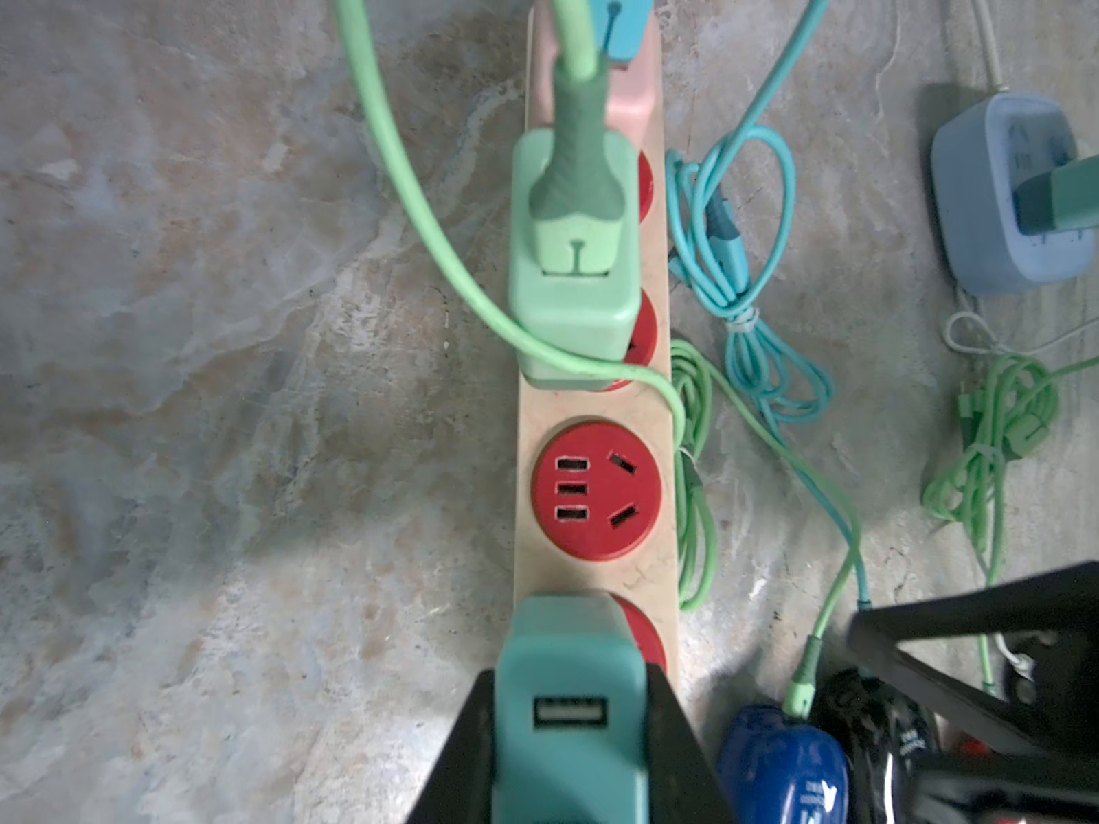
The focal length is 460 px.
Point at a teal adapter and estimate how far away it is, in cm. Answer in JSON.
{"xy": [570, 676], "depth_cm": 8.2}
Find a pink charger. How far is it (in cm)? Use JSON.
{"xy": [634, 78], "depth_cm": 12.3}
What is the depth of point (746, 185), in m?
0.217
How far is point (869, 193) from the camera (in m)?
0.246
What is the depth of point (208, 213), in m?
0.140
